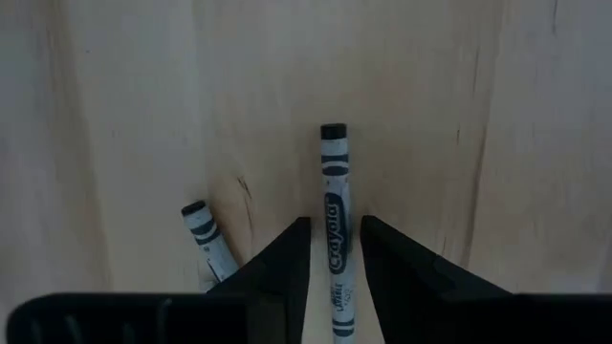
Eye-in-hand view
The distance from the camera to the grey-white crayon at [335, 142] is 9.1 centimetres.
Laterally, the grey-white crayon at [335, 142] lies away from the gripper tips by 0.3 centimetres left.
